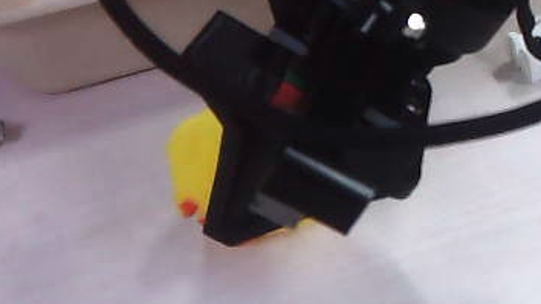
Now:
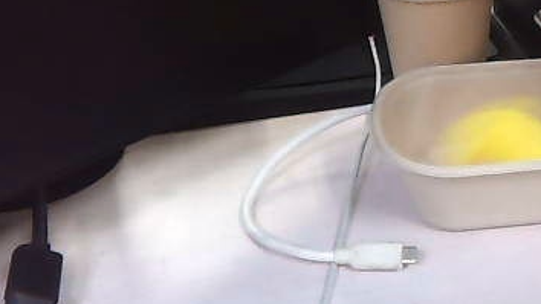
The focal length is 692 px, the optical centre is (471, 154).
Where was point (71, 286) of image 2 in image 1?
out of view
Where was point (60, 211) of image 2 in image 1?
out of view
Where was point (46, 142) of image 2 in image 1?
out of view
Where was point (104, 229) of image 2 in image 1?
out of view
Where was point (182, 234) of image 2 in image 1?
out of view
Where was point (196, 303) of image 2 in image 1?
out of view
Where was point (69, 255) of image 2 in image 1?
out of view
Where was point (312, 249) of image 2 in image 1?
out of view
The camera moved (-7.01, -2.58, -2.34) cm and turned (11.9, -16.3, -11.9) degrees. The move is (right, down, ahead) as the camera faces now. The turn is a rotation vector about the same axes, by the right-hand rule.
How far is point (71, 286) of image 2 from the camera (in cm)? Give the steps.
In image 1: out of view, so can't triangulate
Depth ~ 32.2 cm
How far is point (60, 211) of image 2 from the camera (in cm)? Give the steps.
In image 1: out of view, so can't triangulate
Depth ~ 37.1 cm
